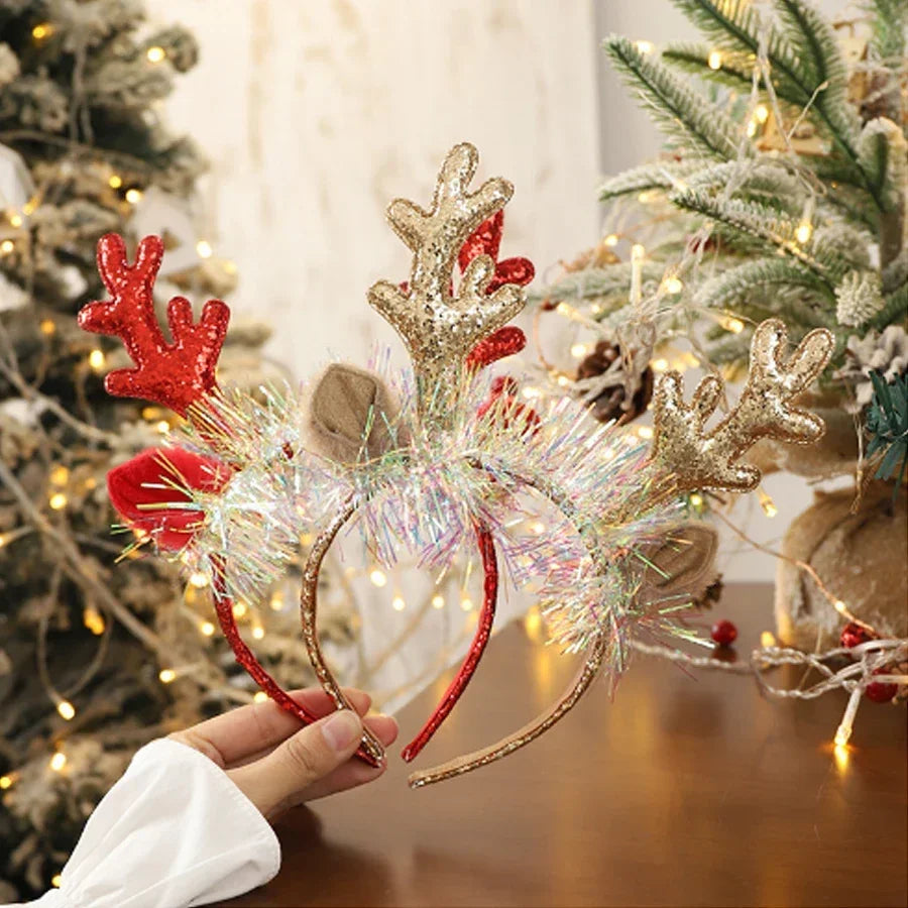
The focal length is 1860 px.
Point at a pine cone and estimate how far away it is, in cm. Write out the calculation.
Location: (616, 392)
Opposite edges: (593, 348), (636, 418)
Size in pixels = sqrt((636 - 593)^2 + (418 - 348)^2) = 82 px
Physical size: about 4.4 cm
Depth = focal length * physical size / size in pixels = 1860 * 4.4 / 82 = 99.8 cm
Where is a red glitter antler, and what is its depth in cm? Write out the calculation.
Location: (145, 334)
Opposite edges: (101, 237), (194, 401)
Size in pixels = sqrt((194 - 101)^2 + (401 - 237)^2) = 189 px
Physical size: about 8.0 cm
Depth = focal length * physical size / size in pixels = 1860 * 8.0 / 189 = 78.7 cm
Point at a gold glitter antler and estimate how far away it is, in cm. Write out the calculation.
Location: (431, 279)
Opposite edges: (433, 411), (461, 144)
Size in pixels = sqrt((461 - 433)^2 + (411 - 144)^2) = 268 px
Physical size: about 10.6 cm
Depth = focal length * physical size / size in pixels = 1860 * 10.6 / 268 = 73.6 cm
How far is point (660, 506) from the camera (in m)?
0.742
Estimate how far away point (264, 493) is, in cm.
74.4
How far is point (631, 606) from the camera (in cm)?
75.9
